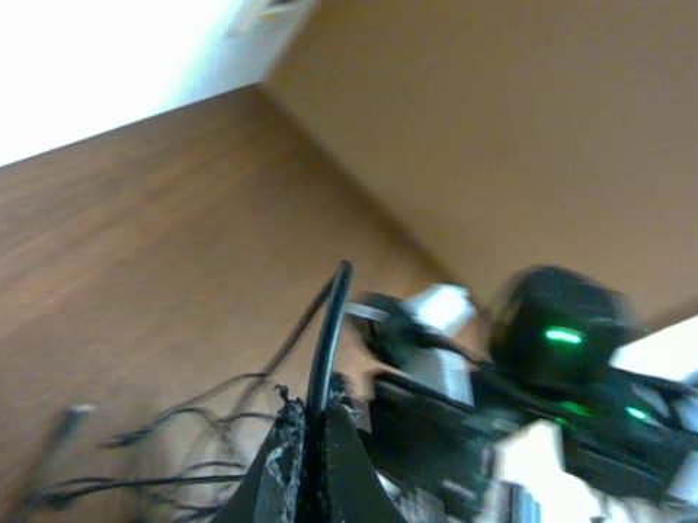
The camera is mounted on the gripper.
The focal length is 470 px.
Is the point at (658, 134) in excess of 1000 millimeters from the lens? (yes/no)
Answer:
No.
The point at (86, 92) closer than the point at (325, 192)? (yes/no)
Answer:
Yes.
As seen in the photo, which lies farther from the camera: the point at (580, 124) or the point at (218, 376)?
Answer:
The point at (580, 124).
